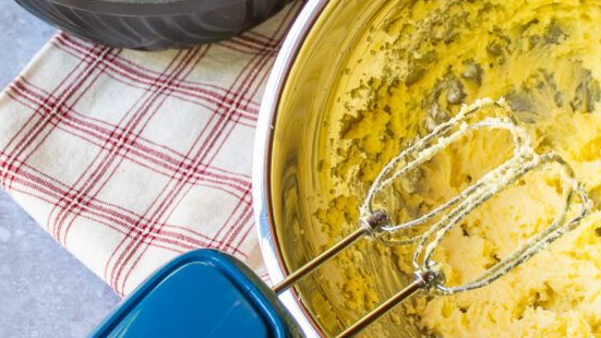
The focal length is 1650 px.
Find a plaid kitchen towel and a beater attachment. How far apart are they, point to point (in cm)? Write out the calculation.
Plaid kitchen towel: pixel (154, 130), depth: about 82.9 cm
Beater attachment: pixel (452, 207), depth: about 77.5 cm
Gap in the image plane: about 15.2 cm
Depth gap = 82.9 - 77.5 = 5.4 cm
Straight-line distance = sqrt(gap in the image plane^2 + depth gap^2) = sqrt(15.2^2 + 5.4^2) = 16.1 cm
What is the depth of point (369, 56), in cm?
78.3
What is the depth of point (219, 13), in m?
0.798
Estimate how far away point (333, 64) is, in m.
0.765
